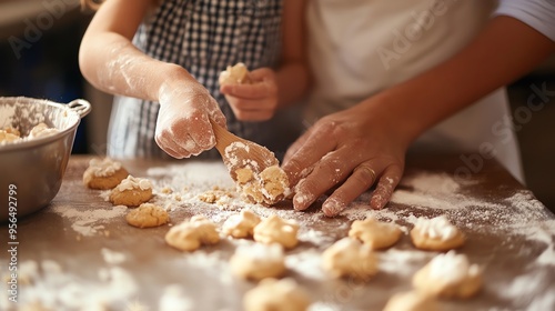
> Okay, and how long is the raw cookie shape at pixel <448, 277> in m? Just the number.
0.060
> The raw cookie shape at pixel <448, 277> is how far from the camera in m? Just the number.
0.829
